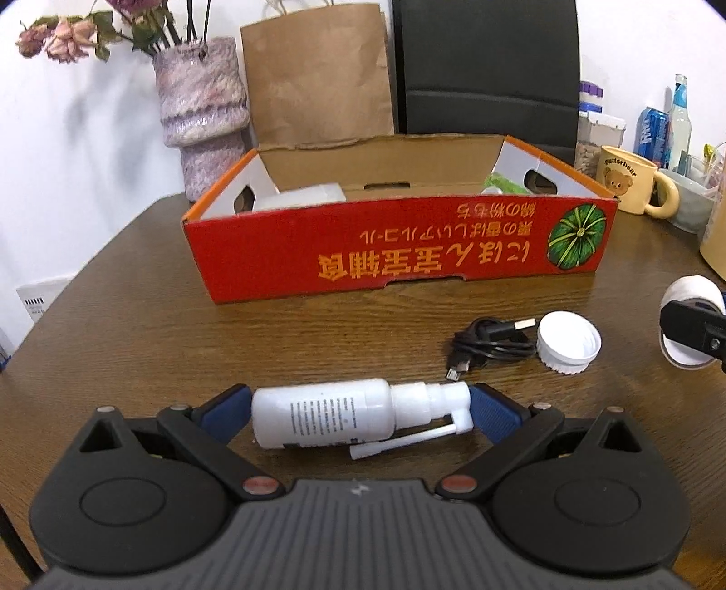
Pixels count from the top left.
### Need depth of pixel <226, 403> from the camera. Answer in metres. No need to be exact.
Approximately 0.11m

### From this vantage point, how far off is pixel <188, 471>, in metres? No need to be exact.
Approximately 0.06m

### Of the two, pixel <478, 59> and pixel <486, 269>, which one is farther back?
Pixel <478, 59>

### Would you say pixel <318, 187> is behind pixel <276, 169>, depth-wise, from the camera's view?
No

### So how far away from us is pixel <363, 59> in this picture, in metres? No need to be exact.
Approximately 0.37m

